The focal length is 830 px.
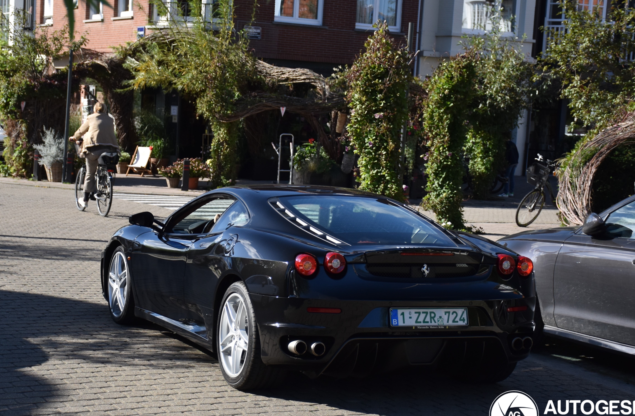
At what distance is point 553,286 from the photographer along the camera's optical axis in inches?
258

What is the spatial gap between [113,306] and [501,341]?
11.5 feet

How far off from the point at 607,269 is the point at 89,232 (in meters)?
8.89

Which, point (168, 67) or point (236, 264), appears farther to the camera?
point (168, 67)

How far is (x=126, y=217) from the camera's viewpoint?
15135 millimetres

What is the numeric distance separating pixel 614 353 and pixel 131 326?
3.85 m

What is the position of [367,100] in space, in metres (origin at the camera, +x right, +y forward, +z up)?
(0.84, 14.04, 1.83)

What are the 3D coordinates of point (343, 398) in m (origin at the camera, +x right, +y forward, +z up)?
(0.16, 5.22, -1.20)

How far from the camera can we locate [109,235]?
12.7m

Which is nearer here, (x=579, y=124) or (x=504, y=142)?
(x=504, y=142)

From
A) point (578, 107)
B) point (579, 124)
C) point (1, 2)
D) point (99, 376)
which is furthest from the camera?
point (1, 2)

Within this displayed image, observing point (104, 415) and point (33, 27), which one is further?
point (33, 27)

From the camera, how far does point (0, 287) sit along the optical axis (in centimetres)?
834

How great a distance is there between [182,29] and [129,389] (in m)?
18.7

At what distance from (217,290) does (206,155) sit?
21640 millimetres

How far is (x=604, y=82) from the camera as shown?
1673cm

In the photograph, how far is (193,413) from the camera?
4735 mm

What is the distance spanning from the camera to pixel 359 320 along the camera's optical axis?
187 inches

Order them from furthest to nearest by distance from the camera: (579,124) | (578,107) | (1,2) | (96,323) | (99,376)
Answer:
(1,2)
(579,124)
(578,107)
(96,323)
(99,376)

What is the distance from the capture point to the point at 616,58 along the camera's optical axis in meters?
16.3

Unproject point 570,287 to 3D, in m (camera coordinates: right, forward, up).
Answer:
(1.95, 6.39, -0.62)

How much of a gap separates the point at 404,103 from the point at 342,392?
9.40 metres

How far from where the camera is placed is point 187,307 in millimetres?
5873
